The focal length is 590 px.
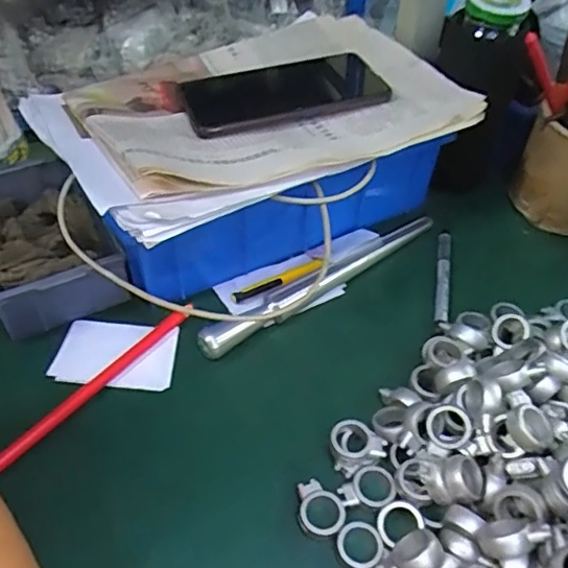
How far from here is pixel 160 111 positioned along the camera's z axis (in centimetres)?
47.4

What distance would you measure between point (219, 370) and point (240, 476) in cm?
8.3

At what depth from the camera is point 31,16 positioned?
2420 millimetres

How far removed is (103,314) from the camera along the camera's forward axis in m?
0.452

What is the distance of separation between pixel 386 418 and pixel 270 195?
16.6 cm

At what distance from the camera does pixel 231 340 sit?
1.385 ft

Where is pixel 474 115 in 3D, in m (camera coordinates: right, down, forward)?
(0.145, -0.128, 0.449)

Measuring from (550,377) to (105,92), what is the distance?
1.280 feet

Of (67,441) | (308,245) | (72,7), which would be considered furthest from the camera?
(72,7)

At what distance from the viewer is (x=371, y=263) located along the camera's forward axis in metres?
0.485

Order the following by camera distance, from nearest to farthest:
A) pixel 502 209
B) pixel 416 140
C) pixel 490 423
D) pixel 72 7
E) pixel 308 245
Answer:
1. pixel 490 423
2. pixel 416 140
3. pixel 308 245
4. pixel 502 209
5. pixel 72 7

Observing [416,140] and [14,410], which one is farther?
[416,140]

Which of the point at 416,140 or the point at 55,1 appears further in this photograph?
the point at 55,1

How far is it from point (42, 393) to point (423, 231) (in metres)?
0.330

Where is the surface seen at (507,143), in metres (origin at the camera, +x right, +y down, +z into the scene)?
(0.203, -0.127, 0.534)

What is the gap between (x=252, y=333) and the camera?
43.0 cm

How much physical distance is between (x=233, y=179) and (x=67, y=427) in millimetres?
198

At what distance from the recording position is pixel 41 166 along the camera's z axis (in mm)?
504

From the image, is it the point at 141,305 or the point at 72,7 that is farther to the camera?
the point at 72,7

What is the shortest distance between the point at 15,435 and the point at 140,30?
1.816m

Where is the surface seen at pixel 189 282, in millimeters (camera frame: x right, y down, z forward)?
(-72, -1, 447)

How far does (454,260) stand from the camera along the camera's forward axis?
1.614 feet

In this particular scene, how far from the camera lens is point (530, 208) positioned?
524 millimetres
